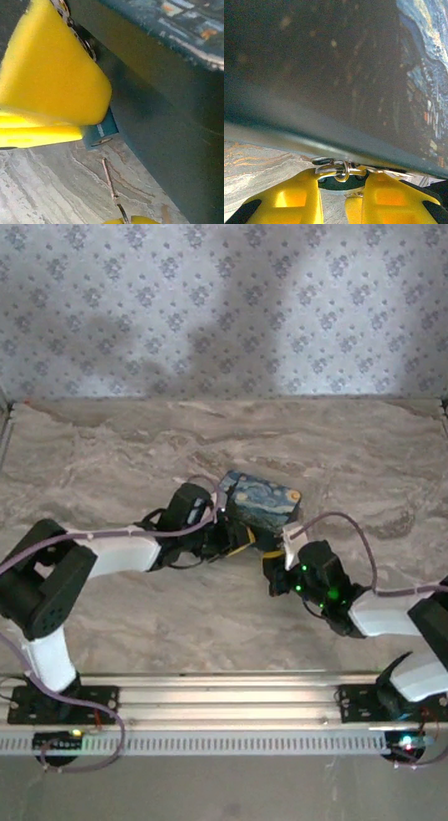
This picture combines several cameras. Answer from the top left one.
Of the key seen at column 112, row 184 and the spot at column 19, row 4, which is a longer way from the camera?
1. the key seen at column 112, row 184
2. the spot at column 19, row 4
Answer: 1.
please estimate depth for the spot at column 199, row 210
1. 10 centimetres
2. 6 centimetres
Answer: 1.
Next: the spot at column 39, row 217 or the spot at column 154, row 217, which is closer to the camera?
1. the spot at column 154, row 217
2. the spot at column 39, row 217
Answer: 1.
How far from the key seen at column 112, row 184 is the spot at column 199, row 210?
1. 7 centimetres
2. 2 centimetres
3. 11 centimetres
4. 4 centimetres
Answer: 1.
